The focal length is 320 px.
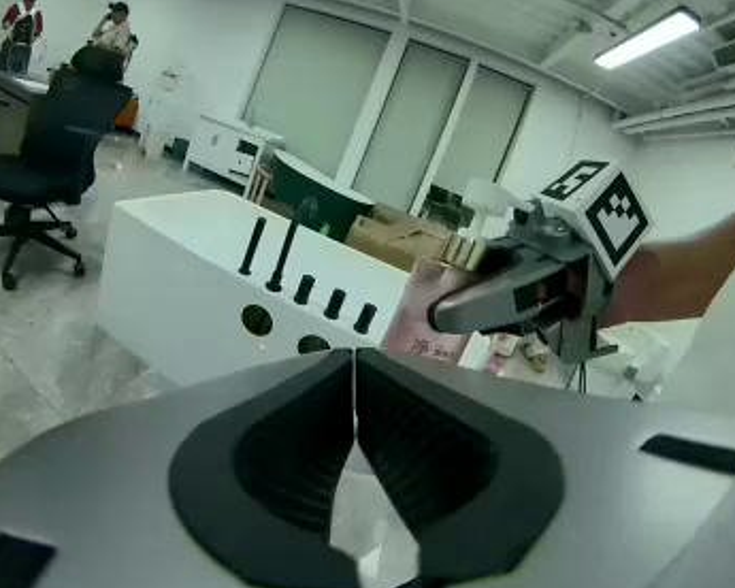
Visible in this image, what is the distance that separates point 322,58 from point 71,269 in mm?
3527

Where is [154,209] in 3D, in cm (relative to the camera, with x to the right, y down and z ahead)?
(-81.0, -28.0, 105.3)

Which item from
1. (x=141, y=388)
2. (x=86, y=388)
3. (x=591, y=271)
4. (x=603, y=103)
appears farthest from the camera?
(x=603, y=103)

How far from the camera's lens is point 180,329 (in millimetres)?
1071

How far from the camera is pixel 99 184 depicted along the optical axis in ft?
6.826

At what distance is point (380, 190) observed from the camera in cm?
375.1

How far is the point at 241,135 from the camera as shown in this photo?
311.8 cm

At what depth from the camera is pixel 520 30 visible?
2494 mm

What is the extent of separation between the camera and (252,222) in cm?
137.5

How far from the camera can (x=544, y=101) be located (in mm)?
3010

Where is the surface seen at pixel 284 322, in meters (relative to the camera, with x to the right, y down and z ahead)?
(-0.249, 0.092, 0.980)

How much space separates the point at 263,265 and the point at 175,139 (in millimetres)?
3808

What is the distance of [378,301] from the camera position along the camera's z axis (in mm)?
1227

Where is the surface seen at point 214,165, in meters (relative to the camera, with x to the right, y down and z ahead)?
(-1.795, -1.423, 3.280)

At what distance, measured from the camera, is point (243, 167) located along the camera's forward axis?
10.696ft

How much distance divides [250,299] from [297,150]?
329.0 centimetres

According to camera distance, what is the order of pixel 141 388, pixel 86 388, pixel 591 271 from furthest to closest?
pixel 141 388
pixel 86 388
pixel 591 271

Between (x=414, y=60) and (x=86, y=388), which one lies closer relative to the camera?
(x=86, y=388)

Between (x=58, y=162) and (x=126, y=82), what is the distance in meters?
3.898

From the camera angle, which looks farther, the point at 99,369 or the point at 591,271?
the point at 99,369

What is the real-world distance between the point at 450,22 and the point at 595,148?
228.5 cm

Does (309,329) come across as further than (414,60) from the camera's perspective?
No

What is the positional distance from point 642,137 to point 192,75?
5.941 meters
